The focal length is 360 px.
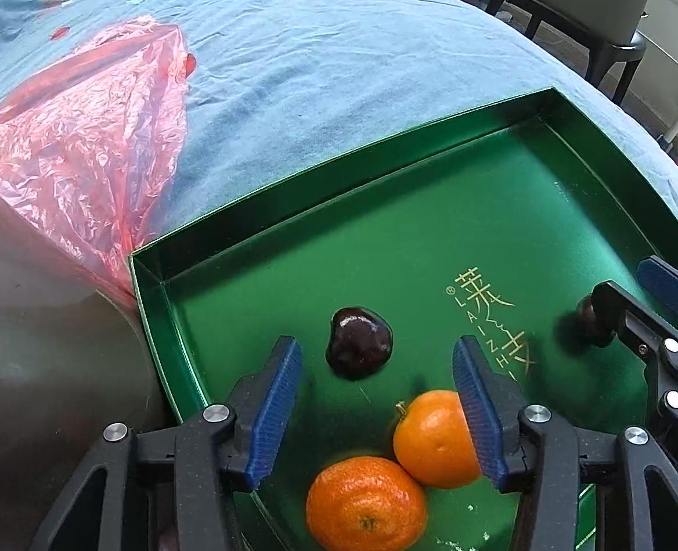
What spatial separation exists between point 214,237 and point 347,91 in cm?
15.1

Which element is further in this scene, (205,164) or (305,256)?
(205,164)

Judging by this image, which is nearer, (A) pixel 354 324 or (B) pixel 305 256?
(A) pixel 354 324

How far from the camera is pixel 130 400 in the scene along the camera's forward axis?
105mm

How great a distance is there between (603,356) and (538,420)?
130mm

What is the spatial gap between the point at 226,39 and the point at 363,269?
285mm

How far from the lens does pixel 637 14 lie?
1.503 feet

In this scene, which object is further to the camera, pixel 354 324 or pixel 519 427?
pixel 354 324

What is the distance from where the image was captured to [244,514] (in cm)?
13.0

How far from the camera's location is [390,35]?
28.5cm

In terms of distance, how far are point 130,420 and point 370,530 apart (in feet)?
0.293

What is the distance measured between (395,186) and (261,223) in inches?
3.14

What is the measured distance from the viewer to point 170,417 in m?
0.128

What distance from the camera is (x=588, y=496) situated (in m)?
0.122

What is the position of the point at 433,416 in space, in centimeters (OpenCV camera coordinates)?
(3.3, 5.1, 11.8)

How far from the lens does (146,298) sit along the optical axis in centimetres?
14.8

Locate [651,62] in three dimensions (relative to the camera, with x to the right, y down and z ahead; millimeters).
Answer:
(1199, -820, 787)

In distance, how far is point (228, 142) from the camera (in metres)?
0.216

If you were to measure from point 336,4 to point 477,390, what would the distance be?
16.44 inches

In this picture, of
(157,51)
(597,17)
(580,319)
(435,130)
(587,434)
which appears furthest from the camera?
(597,17)

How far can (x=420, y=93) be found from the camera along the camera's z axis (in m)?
0.240

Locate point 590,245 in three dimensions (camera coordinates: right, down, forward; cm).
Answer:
(15.8, -1.7, 18.5)

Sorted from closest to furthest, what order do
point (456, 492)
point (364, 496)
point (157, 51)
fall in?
1. point (364, 496)
2. point (456, 492)
3. point (157, 51)
